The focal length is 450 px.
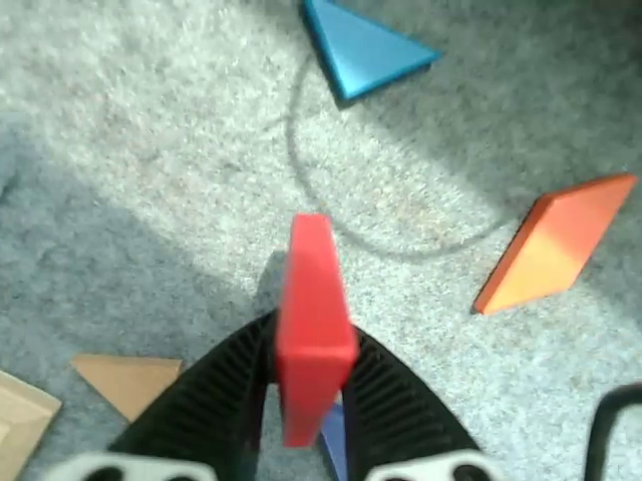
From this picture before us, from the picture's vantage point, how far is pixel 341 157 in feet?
0.52

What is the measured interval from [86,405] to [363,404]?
11.7 centimetres

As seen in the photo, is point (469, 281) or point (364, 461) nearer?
point (364, 461)

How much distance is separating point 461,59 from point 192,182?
0.10 metres

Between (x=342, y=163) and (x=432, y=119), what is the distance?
0.117 feet

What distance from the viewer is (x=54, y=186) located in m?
0.15

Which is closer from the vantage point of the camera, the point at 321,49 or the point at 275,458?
the point at 321,49

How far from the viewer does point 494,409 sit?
18.5 centimetres

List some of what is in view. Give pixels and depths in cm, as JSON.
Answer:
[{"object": "blue triangle", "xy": [361, 51], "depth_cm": 14.4}]

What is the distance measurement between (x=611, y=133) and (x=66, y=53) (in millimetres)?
191

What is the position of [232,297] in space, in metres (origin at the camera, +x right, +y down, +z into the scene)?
(-0.036, 0.020, 0.161)

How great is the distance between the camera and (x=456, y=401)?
18.1 cm

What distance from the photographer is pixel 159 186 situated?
15.1 cm

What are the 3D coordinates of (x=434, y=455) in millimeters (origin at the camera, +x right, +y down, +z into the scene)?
(18, 38, 80)

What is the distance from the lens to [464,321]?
176 mm

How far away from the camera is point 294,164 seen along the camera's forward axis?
15.6cm

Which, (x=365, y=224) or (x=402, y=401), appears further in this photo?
(x=365, y=224)

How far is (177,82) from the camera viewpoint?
14.6 cm
